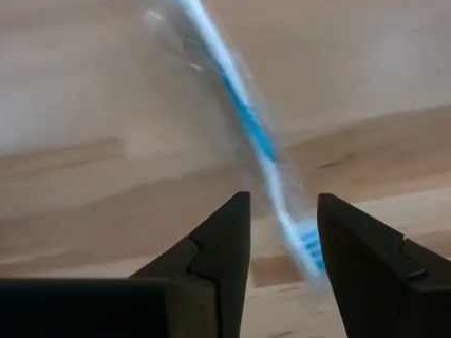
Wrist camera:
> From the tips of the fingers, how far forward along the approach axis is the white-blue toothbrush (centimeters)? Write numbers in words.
Six centimetres.
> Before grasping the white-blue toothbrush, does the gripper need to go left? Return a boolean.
False
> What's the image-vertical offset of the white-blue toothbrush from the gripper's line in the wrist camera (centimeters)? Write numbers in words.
Down: five centimetres.
